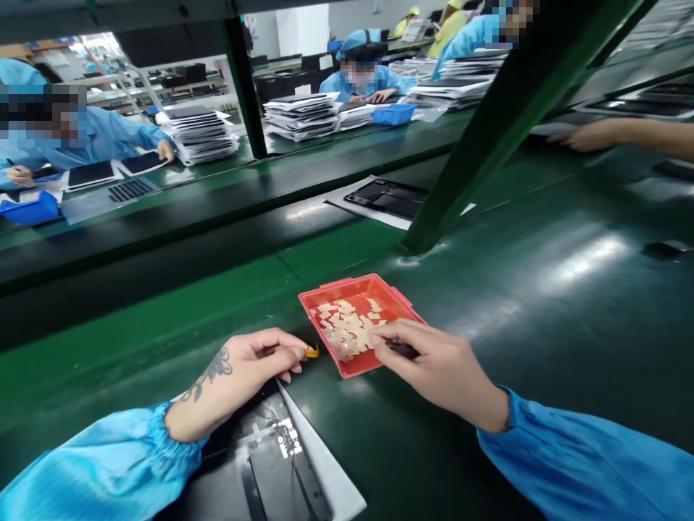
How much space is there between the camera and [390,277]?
1.446ft

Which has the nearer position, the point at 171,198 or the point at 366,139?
the point at 171,198

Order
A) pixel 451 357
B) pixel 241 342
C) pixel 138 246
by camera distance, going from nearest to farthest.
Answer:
pixel 241 342 < pixel 451 357 < pixel 138 246

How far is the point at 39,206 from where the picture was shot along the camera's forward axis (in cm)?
45.5

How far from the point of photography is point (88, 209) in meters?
0.519

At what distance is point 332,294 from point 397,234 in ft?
0.780

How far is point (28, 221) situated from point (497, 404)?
1.123 m

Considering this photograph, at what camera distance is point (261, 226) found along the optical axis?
51.7cm

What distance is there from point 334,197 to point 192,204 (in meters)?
0.581

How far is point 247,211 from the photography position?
21.35 inches

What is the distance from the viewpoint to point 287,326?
34.2cm

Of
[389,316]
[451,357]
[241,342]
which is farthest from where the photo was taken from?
[389,316]

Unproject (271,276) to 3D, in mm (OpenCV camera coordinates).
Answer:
(-141, 40, 413)

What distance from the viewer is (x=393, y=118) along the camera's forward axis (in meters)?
1.005

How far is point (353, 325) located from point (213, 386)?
221 mm

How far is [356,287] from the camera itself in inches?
15.87

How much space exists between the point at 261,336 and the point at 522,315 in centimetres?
38.3

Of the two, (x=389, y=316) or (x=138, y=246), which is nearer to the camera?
(x=389, y=316)

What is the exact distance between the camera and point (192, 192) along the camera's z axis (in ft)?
2.354

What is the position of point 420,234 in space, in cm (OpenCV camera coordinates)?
(11.5, -5.9, 43.8)

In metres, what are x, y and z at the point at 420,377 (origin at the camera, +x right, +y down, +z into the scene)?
(0.059, 0.131, 0.223)

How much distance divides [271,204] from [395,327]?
1.606 feet
